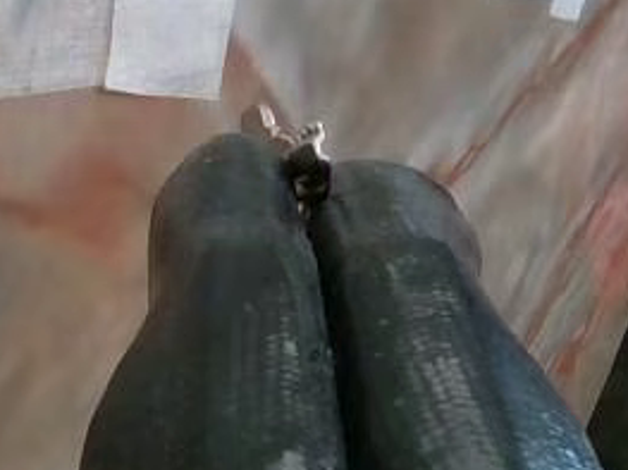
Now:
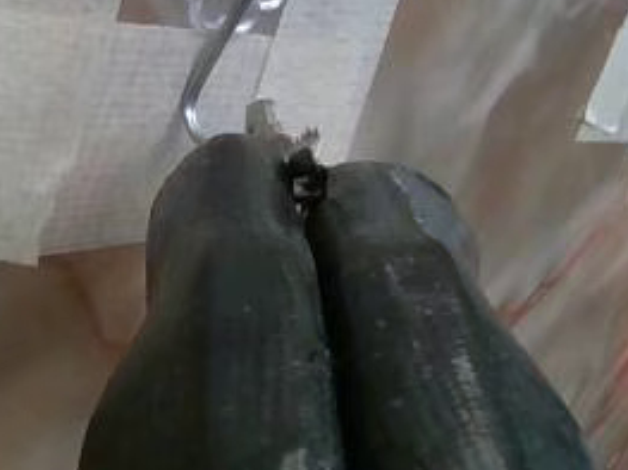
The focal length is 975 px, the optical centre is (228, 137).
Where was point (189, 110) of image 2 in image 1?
out of view
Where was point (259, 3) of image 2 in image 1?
out of view
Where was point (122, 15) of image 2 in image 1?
out of view
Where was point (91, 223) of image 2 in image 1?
out of view
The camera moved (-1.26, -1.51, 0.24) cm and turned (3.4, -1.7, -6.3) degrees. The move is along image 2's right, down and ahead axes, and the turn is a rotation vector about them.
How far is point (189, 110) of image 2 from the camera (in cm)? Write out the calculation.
Same point in image 1: out of view, so can't triangulate
Estimated depth: about 12.9 cm
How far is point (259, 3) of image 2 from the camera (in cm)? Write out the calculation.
Same point in image 1: out of view, so can't triangulate
Estimated depth: about 13.0 cm
